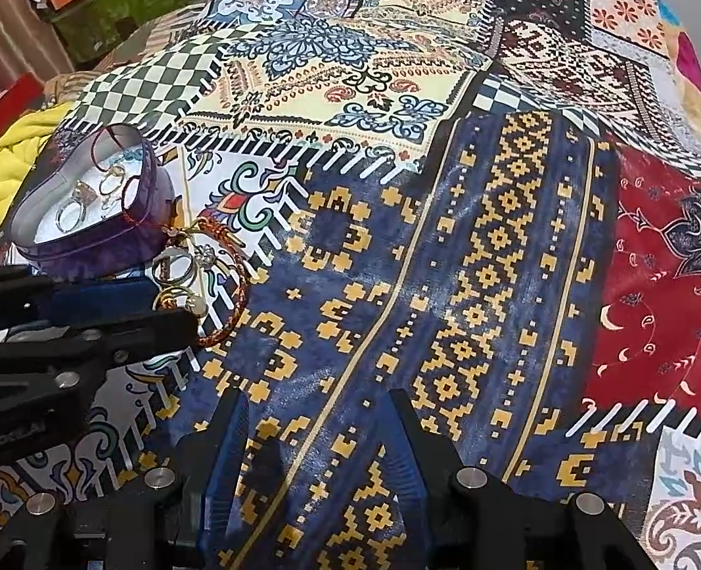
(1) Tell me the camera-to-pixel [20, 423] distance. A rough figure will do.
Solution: 7 cm.
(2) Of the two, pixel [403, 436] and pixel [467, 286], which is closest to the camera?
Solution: Pixel [403, 436].
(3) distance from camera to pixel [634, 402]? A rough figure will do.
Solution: 11 cm.
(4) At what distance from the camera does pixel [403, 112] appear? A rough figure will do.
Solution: 21 cm.
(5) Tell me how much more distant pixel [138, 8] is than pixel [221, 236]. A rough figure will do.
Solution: 95 cm.
